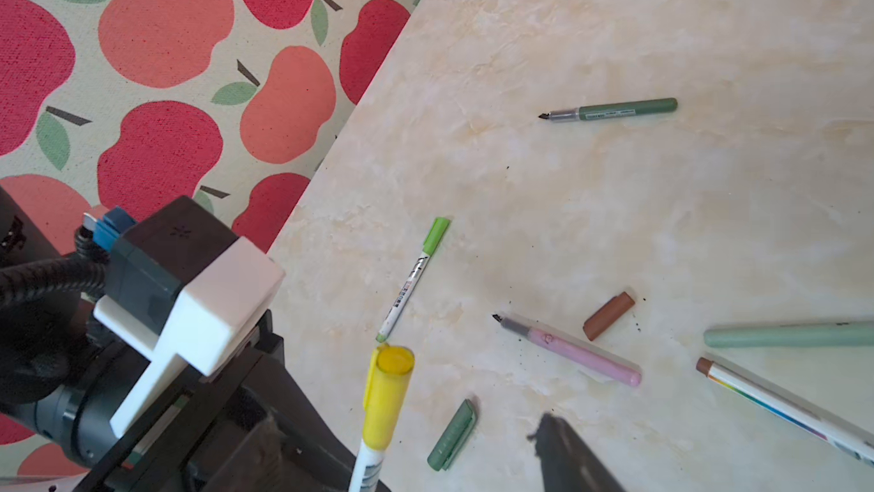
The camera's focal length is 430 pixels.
**Sideways adjustment for the lime-capped pen at (413, 280) in cm?**
right by 0.9

**Would the white rainbow-print pen at (818, 424) remain out ahead of the end effector after it moves 20 centimeters forward? Return a boolean.**
False

**The pink pen at (572, 351) or the yellow cap at (387, 395) — which is the hand nearer to?**
yellow cap

**What is the fingertip distance to the pale sage pen at (850, 335) in cm? Number only.**
28.2

**Report the distance the lime-capped pen at (413, 280) lies ahead of the fingertips along the gripper's heading. Answer in cm. Number only.**
30.9

**How far in front of the end effector tip, along its axis, is the dark green pen at (611, 108) in cm? Number only.**
31.8

**In which lateral direction, left or right, does the dark green pen at (611, 108) sit relative to the gripper?**
right

